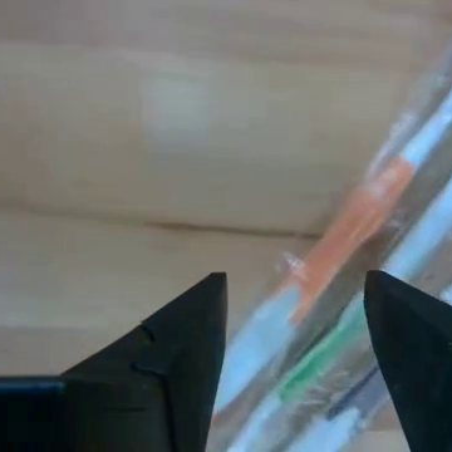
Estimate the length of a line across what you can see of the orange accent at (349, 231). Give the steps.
True size ≈ 5.6 cm
Edge pixels: (300, 294), (405, 161)
Size in pixels = √((405 − 300)² + (294 − 161)²) = 169 px
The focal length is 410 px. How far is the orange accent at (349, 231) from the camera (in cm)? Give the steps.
Depth = focal length × true size ÷ size in pixels = 410 × 5.6 ÷ 169 = 13.6 cm
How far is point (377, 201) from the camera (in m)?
0.13
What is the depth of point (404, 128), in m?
0.13
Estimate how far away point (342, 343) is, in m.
0.15
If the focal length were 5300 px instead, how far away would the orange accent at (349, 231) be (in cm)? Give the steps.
Depth = focal length × true size ÷ size in pixels = 5300 × 5.6 ÷ 169 = 175.6 cm
